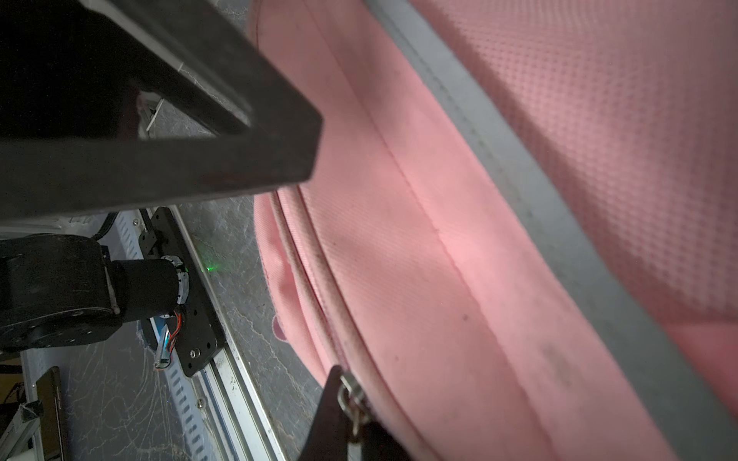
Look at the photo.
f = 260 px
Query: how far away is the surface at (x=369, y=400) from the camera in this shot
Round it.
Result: The camera is 6 centimeters from the surface at (x=369, y=400).
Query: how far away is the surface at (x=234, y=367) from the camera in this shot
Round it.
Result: The camera is 28 centimeters from the surface at (x=234, y=367).
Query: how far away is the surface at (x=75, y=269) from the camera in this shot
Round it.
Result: The camera is 23 centimeters from the surface at (x=75, y=269).
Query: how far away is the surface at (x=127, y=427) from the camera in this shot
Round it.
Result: The camera is 36 centimeters from the surface at (x=127, y=427).
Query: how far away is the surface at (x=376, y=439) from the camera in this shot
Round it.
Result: The camera is 6 centimeters from the surface at (x=376, y=439).
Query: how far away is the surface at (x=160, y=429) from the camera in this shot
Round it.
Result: The camera is 33 centimeters from the surface at (x=160, y=429).
